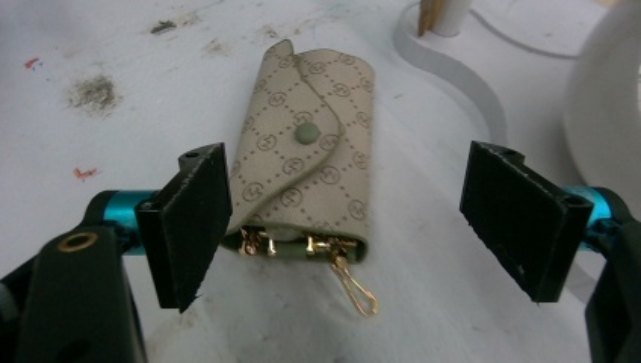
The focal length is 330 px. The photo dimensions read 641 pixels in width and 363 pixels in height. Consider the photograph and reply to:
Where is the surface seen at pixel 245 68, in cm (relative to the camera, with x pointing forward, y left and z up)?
(20.3, 4.6, 6.9)

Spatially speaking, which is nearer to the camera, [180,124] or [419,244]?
[419,244]

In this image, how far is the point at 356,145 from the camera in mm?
147

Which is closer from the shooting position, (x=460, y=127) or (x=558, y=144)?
(x=558, y=144)

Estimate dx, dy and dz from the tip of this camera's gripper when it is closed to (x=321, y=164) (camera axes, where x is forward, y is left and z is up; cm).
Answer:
(1.9, 0.8, 1.3)

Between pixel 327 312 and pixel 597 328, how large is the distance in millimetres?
88

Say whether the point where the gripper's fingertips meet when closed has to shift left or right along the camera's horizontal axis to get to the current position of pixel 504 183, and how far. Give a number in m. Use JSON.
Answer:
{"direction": "right", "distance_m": 0.042}

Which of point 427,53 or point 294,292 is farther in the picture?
point 427,53

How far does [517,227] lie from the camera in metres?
0.085

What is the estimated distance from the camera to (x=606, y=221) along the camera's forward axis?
7.7 centimetres

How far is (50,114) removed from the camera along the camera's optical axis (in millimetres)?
181

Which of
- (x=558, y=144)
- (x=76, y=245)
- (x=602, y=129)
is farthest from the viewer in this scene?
(x=558, y=144)

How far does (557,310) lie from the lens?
13.5 cm

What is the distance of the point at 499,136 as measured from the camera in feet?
0.565

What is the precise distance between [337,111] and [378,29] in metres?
0.109

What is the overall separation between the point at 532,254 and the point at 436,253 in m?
0.068

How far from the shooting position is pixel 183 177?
0.081 metres

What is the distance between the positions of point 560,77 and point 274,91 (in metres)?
0.161

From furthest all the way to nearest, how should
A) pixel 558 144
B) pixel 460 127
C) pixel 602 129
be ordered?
pixel 460 127 → pixel 558 144 → pixel 602 129

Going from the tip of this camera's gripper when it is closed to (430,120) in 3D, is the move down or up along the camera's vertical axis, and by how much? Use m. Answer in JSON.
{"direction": "up", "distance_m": 0.041}

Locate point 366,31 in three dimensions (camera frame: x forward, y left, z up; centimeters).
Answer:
(22.4, -3.2, 10.3)

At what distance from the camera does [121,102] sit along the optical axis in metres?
0.187

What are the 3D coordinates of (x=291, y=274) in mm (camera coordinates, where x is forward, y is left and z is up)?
(140, 12, -40)

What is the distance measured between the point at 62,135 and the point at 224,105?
86 millimetres

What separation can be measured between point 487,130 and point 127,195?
177 millimetres

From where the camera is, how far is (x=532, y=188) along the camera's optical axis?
0.261 ft

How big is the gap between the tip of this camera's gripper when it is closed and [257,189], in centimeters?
3.6
